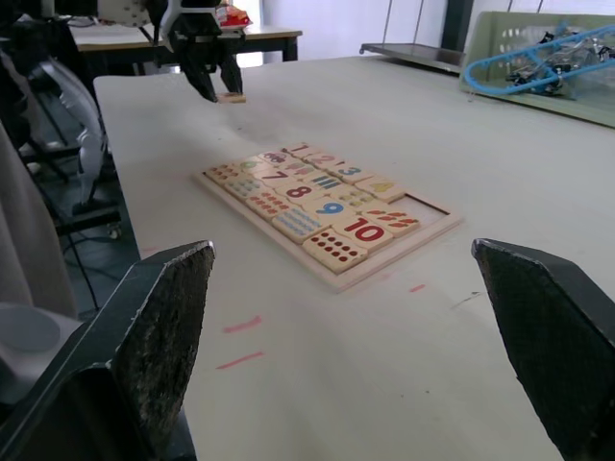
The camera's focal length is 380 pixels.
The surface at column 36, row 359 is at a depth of 34.4 centimetres.
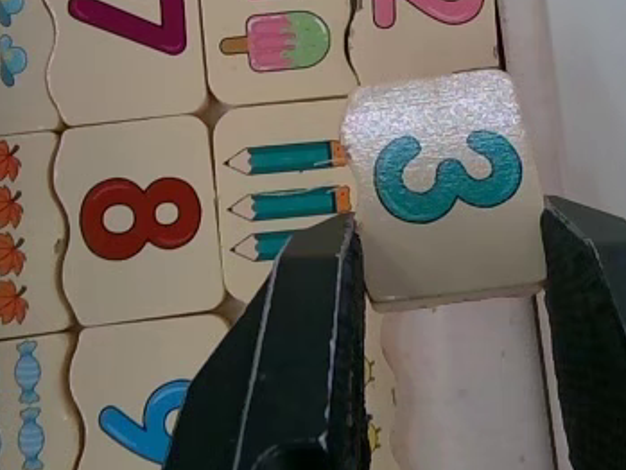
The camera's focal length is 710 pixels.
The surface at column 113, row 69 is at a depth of 12.9 centimetres.
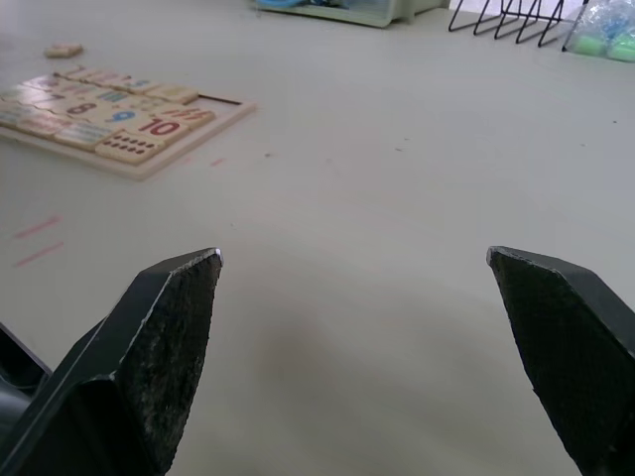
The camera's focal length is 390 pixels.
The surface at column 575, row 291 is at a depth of 6.9 centimetres.
